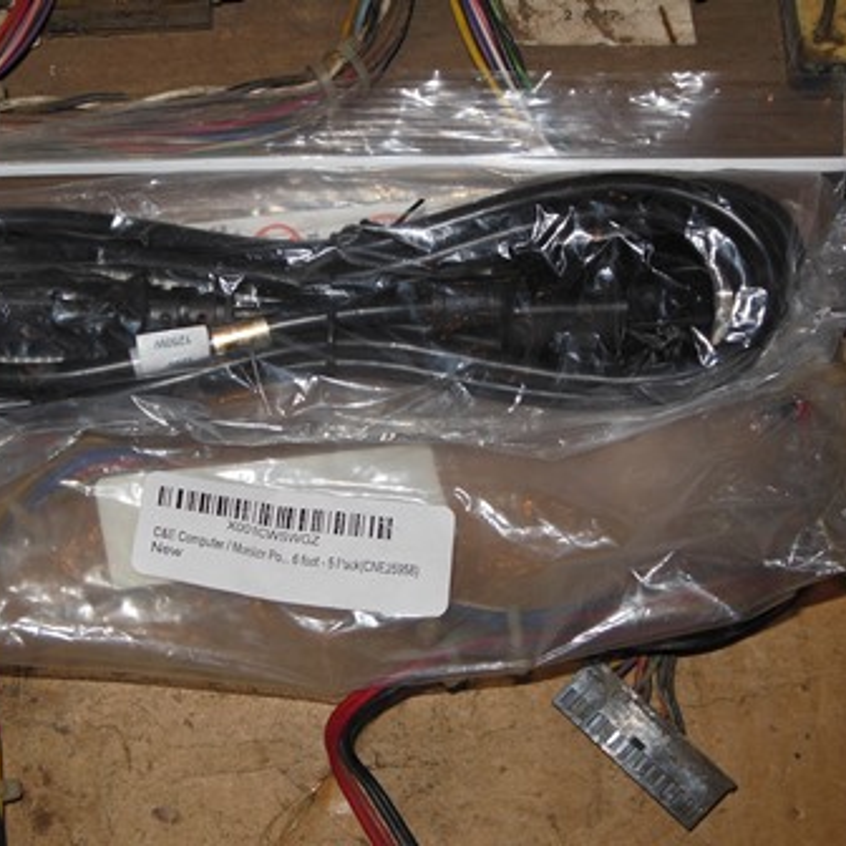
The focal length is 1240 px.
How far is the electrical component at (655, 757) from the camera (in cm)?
25.0
